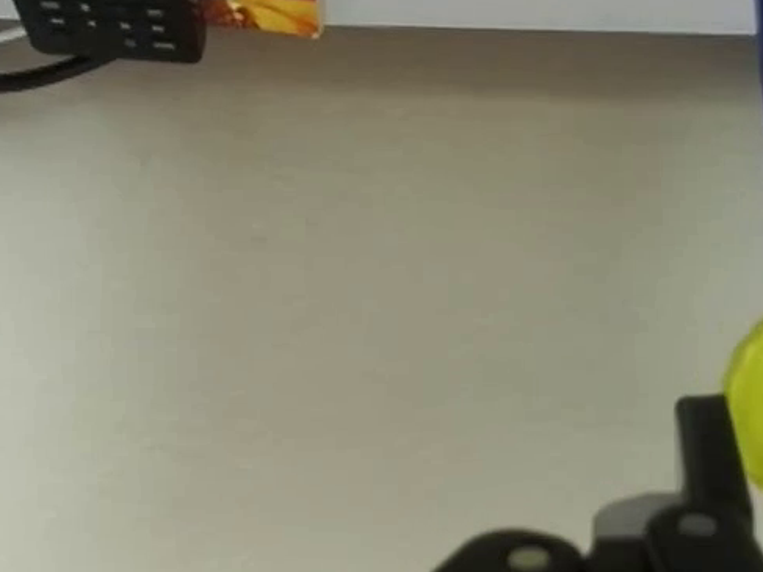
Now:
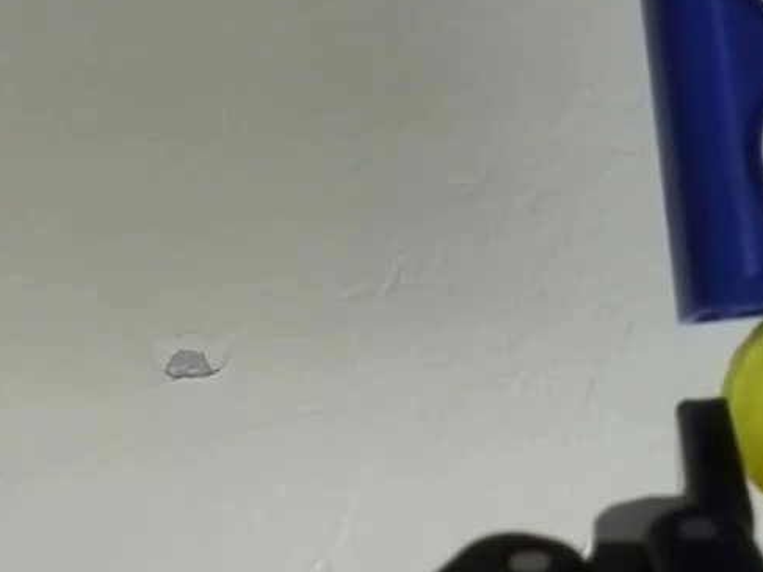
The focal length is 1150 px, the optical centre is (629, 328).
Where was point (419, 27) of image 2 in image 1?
[624, 356]
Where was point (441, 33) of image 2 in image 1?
[641, 361]
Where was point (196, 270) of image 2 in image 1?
[426, 537]
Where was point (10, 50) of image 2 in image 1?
[313, 361]
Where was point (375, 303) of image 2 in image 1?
out of view
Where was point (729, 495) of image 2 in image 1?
on the gripper
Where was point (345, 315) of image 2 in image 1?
out of view
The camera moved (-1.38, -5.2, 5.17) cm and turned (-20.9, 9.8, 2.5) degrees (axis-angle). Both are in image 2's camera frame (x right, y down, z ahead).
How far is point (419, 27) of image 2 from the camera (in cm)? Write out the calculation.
In image 1: (624, 356)
Lens distortion: small
Corrected for the turn = (624, 356) rotated by (20.9, -9.8, -2.5) degrees = (408, -79)
Parallax in y = -79 - 27 = -106 px
Pixels from centre = -79 - 328 = -407 px
Depth = (focal length * move down - pixels from centre * move ahead) / parallax = (1150 * (-5.2) - (-407) * 5.17) / (-106) = (-5980 - (-2104.19)) / (-106) = -3875.81 / (-106) = 36.6 cm
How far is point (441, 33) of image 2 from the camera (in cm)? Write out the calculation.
In image 1: (641, 361)
Lens distortion: small
Corrected for the turn = (641, 361) rotated by (20.9, -9.8, -2.5) degrees = (427, -73)
Parallax in y = -73 - 33 = -106 px
Pixels from centre = -73 - 328 = -401 px
Depth = (focal length * move down - pixels from centre * move ahead) / parallax = (1150 * (-5.2) - (-401) * 5.17) / (-106) = (-5980 - (-2073.17)) / (-106) = -3906.83 / (-106) = 36.9 cm
